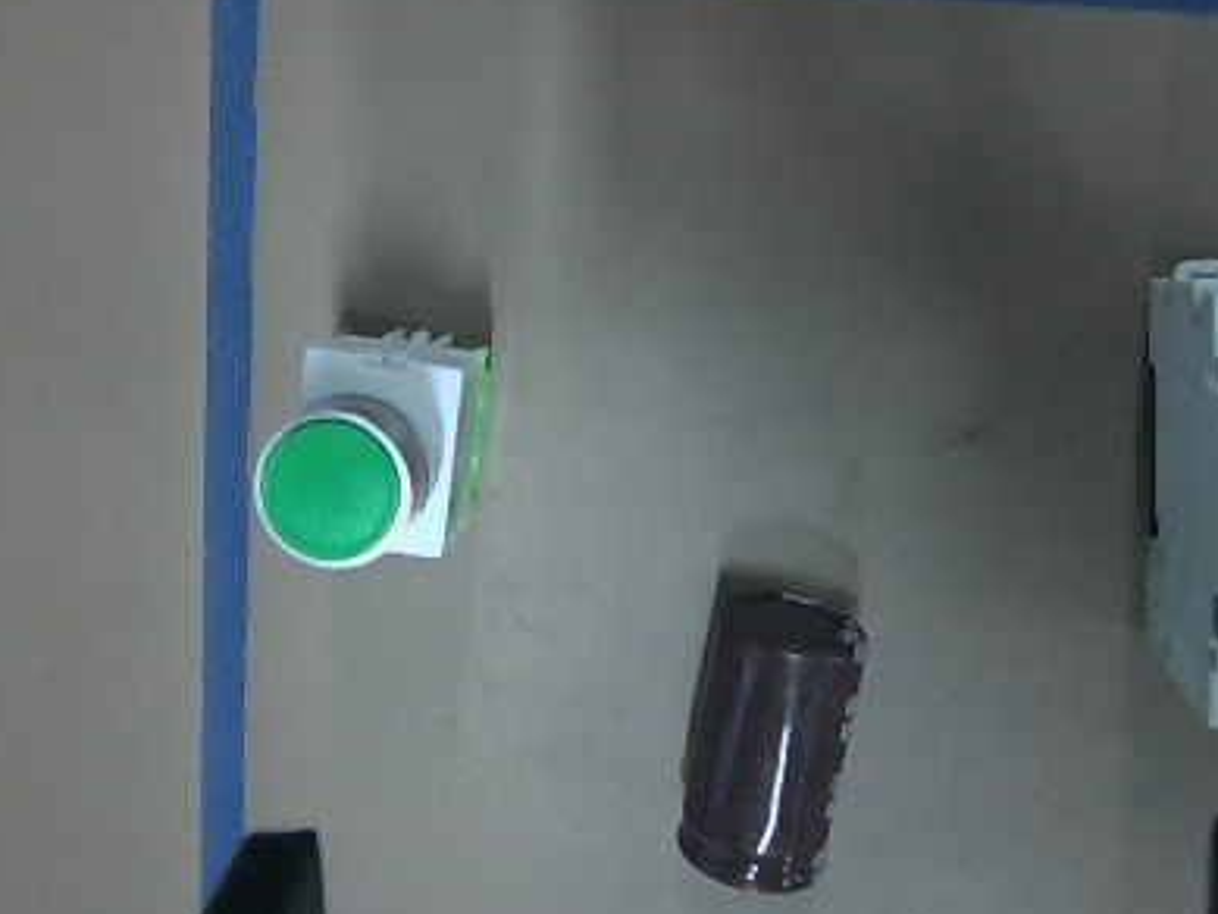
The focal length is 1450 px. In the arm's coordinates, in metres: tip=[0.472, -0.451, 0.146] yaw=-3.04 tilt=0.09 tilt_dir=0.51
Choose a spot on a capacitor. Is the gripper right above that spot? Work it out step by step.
Capacitor: pixel (781, 658)
Going straight down, the gripper lands at: (757, 522)
Gap right in the picture ≈ 0.004 m
Gap up in the picture ≈ -0.020 m
Picture right, in the arm's axes = (cos(yaw), sin(yaw)) = (cos(-3.04), sin(-3.04)) = (-0.995, -0.101)
Picture up, in the arm's axes = (-sin(yaw), cos(yaw)) = (0.101, -0.995)
Move = gap right × picture right + gap up × picture up = 0.004 × (-0.995, -0.101) + (-0.020) × (0.101, -0.995) = (-0.006, 0.019) m
Target = tip + move = (0.472, -0.451) + (-0.006, 0.019) = (0.466, -0.432) m
Distance to move = √((-0.006)² + 0.019²) = 0.01992 m
Lined up (within 0.02 m)? 0.01992 < 0.02, so yes
